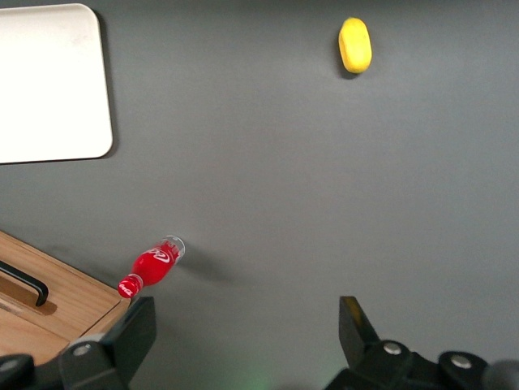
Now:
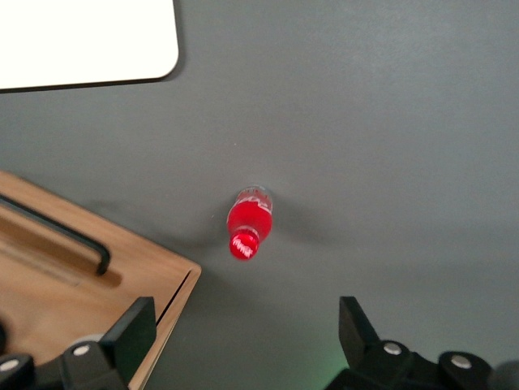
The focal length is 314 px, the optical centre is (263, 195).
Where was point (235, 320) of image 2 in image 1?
[160, 343]
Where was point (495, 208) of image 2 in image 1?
[364, 256]
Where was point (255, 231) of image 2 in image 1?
[140, 278]
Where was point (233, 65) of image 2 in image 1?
[153, 146]
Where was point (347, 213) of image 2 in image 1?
[245, 258]
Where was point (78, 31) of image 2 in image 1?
[40, 122]
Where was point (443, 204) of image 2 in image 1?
[322, 252]
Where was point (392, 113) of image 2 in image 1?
[275, 182]
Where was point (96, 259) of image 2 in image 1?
[36, 294]
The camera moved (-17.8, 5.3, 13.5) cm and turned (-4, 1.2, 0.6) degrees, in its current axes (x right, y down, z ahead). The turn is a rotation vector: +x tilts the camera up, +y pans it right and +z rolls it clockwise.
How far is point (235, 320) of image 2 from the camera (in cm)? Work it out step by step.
Match in image 1: (160, 343)
Lens distortion: small
Corrected for the turn = (160, 343) rotated by (4, -1.2, -0.6) degrees = (157, 319)
Shift in x = 157 − 235 = -78 px
Pixels from centre = 157 − 263 = -106 px
Depth = (focal length × move right − pixels from centre × move ahead) / shift = (314 × (-17.8) − (-106) × 13.5) / (-78) = (-5589.2 − (-1431)) / (-78) = -4158.2 / (-78) = 53.3 cm
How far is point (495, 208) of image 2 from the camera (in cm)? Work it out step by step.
Match in image 1: (364, 256)
Lens distortion: small
Corrected for the turn = (364, 256) rotated by (4, -1.2, -0.6) degrees = (356, 232)
Shift in x = 356 − 495 = -139 px
Pixels from centre = 356 − 263 = 93 px
Depth = (focal length × move right − pixels from centre × move ahead) / shift = (314 × (-17.8) − 93 × 13.5) / (-139) = (-5589.2 − 1255.5) / (-139) = -6844.7 / (-139) = 49.2 cm
